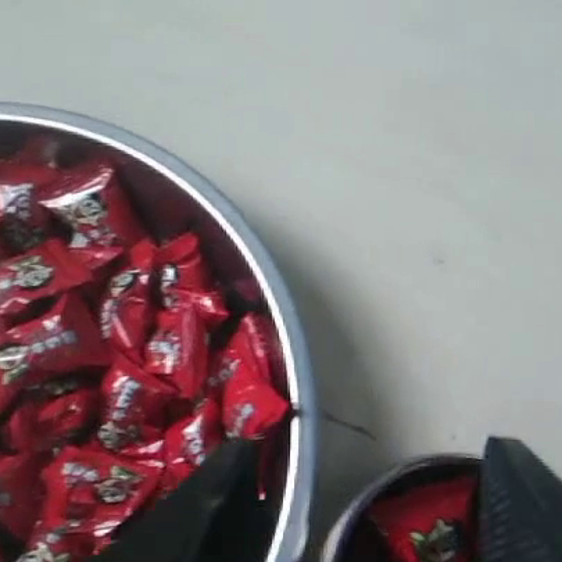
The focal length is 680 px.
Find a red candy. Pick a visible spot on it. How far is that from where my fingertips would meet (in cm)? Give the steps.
Where the fingertips would meet: at (371, 485), depth ≈ 12.0 cm
Red candy: at (86, 197), depth ≈ 24.5 cm
Forward = object depth − fingertip depth = 24.5 − 12.0 = 12.5 cm
Right of the fingertips ≈ -10.2 cm
Down from the fingertips ≈ -7.0 cm
Total distance = √(forward² + right² + down²) = √(12.5² + (-10.2)² + (-7.0)²) = 17.6 cm
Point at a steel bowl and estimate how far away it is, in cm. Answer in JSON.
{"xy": [172, 194], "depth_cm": 24.0}
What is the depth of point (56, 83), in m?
0.291
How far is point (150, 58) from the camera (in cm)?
29.7
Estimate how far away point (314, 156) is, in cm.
28.3
